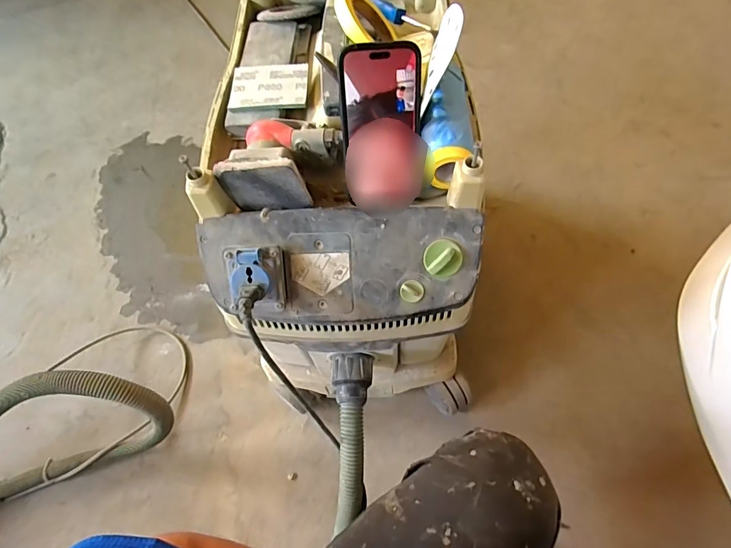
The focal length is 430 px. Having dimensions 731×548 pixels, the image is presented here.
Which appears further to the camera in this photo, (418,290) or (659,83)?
(659,83)

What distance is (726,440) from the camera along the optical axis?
1.594 feet

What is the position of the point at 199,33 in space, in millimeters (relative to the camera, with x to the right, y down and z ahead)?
(-522, -755, 1383)

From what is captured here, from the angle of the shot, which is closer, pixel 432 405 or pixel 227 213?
pixel 227 213

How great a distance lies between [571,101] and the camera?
1.204 meters

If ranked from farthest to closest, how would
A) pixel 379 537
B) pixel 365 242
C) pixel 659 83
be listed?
pixel 659 83 > pixel 365 242 > pixel 379 537

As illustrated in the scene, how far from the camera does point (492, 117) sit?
46.81 inches

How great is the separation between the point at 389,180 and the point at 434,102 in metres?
0.117

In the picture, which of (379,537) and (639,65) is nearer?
(379,537)

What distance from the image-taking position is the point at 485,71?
4.331 feet

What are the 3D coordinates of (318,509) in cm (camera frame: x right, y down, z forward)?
(-8.6, 42.8, 76.0)

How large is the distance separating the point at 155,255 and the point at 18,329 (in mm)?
328

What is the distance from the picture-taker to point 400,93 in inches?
17.46

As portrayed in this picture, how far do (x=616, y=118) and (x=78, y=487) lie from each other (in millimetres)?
1514

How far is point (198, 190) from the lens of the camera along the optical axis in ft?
1.520

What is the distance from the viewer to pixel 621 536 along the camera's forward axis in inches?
27.80

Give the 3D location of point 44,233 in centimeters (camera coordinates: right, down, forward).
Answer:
(-80.8, -10.1, 108.3)

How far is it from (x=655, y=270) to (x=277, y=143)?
2.772 ft

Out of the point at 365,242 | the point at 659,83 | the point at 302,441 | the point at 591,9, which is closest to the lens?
the point at 365,242

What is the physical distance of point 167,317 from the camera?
96.8cm

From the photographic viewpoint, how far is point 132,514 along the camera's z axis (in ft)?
2.527

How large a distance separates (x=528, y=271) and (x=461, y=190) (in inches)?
22.66

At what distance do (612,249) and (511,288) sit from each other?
0.796 feet
